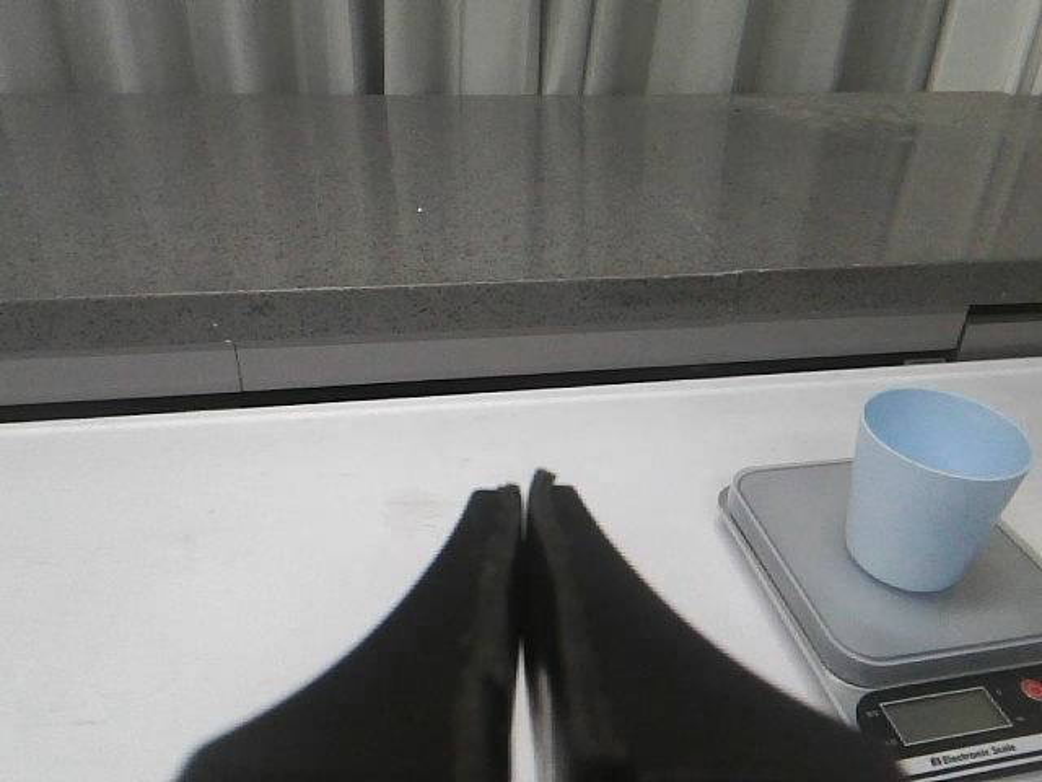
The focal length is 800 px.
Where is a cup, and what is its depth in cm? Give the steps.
Pixel: (917, 528)
Endpoints: (908, 590), (957, 394)
Apparent span = sqrt((957 - 908)^2 + (590 - 394)^2) = 202 px
Actual span: about 10.0 cm
Distance from the camera = focal length * actual span / apparent span = 800 * 10.0 / 202 = 39.6 cm
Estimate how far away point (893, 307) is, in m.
0.637
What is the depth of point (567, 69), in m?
1.118
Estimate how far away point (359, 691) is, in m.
0.068
